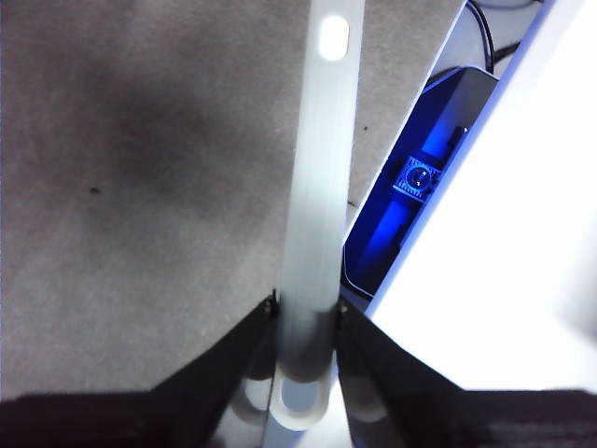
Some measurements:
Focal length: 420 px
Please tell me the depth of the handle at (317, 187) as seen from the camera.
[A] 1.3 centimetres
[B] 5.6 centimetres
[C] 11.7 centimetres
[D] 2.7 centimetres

[C]

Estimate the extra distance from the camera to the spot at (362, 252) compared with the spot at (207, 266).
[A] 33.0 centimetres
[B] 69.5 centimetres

[B]

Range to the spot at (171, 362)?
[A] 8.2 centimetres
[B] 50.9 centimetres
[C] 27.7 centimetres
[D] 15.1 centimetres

[C]

